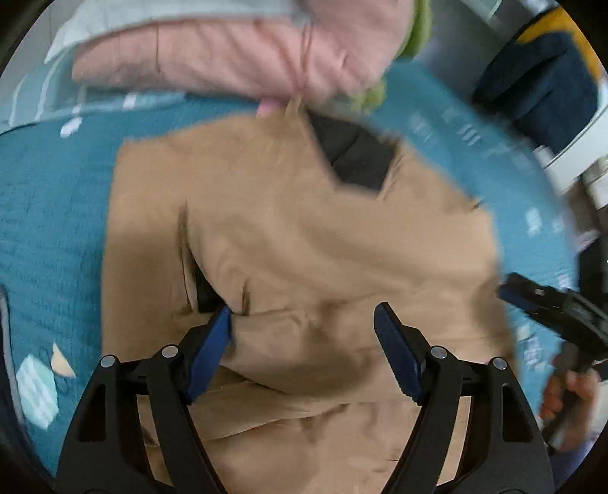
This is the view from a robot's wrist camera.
**Question:** From where the camera is, is the point at (428, 77) the more distant one compared to the point at (342, 56)? True or false?
**Answer:** True.

**Question:** Quick one: depth of the point at (164, 298), in centimetres?
**Answer:** 12.2 centimetres.

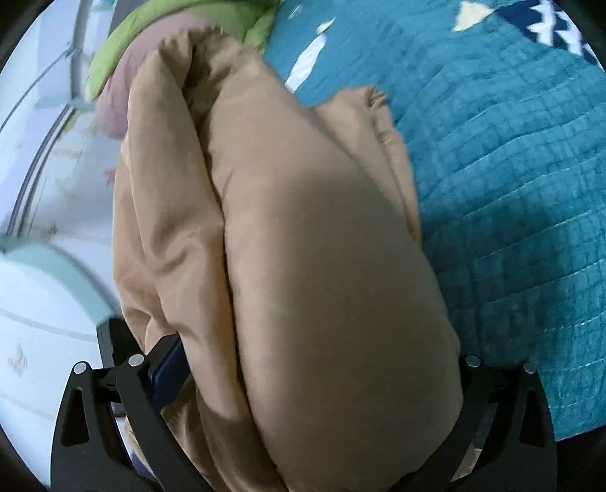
**Question:** From where the camera is, is the point at (285, 47) the more distant one compared to the point at (326, 97)? True or false?
**Answer:** True.

**Question:** Quick one: depth of the point at (342, 83), in centimetres?
**Answer:** 18.8 centimetres.

